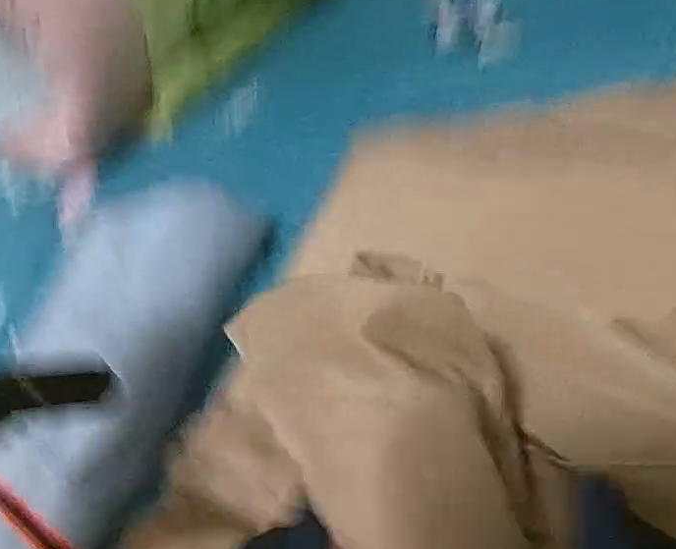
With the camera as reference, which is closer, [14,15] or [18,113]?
[14,15]

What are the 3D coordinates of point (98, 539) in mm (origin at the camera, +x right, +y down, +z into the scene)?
(-126, 128, 268)

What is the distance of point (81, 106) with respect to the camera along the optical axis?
26.80 inches

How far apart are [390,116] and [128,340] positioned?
8.78 inches

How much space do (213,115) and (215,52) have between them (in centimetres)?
12.3

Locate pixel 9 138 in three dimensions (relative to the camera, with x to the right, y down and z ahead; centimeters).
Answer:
(-53.9, -22.6, 86.3)

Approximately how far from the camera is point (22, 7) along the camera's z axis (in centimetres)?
66.0

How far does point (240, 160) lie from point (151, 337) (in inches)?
8.35

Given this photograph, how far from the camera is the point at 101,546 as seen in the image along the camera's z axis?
26.8 centimetres

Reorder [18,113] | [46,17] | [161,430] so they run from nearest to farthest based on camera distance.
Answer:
1. [161,430]
2. [46,17]
3. [18,113]

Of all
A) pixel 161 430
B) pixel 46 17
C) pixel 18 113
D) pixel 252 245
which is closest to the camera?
pixel 161 430

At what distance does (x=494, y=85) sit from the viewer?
363 millimetres

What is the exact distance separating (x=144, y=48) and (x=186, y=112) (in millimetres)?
97

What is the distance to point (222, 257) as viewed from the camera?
358mm

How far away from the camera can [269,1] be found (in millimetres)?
713

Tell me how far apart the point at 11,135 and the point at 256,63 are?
0.476 metres

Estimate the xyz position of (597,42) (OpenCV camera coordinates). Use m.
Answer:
(0.157, -0.152, 0.339)

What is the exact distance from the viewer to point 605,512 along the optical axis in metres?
0.093

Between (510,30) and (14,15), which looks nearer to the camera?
(510,30)

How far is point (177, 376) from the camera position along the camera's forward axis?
321mm

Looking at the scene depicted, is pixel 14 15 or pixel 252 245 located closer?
pixel 252 245

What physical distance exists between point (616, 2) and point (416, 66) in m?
0.157

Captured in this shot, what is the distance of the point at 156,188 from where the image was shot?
566 millimetres
